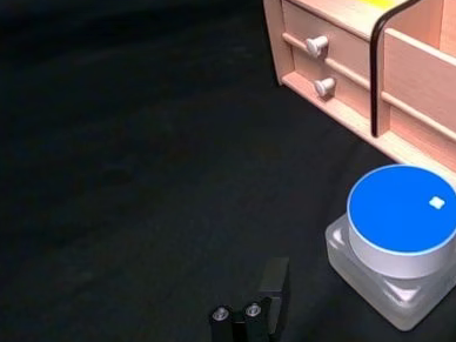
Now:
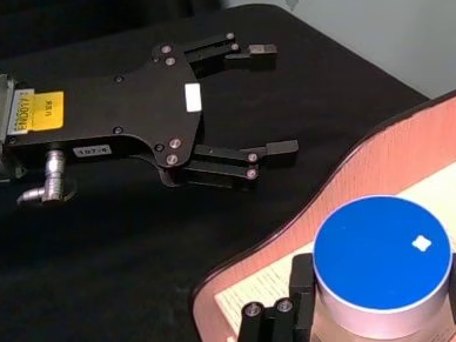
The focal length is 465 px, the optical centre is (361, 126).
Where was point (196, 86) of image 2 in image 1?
out of view
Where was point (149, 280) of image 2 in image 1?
[207, 46]
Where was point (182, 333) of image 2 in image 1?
[241, 66]
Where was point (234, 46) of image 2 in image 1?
out of view
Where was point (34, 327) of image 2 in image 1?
[131, 73]
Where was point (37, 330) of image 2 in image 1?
[134, 74]
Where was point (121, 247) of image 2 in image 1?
[179, 34]
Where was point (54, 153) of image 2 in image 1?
out of view
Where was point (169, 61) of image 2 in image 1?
out of view
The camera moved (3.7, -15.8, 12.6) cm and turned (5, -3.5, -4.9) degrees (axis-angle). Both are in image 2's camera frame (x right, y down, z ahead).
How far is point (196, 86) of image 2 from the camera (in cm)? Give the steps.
Match in image 1: out of view, so can't triangulate
Depth ~ 27.4 cm
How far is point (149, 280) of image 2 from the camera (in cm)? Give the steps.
Match in image 1: (207, 46)
Lens distortion: small
With the camera's turn undone = (207, 46) rotated by (-5, 3.5, 4.9) degrees = (245, 77)
Parallax in y = 77 - 280 = -203 px
Pixels from centre = 77 - 126 = -49 px
Depth = (focal length * move down - pixels from centre * move ahead) / parallax = (465 * (-15.8) - (-49) * 12.6) / (-203) = (-7347 - (-617.4)) / (-203) = -6729.6 / (-203) = 33.2 cm
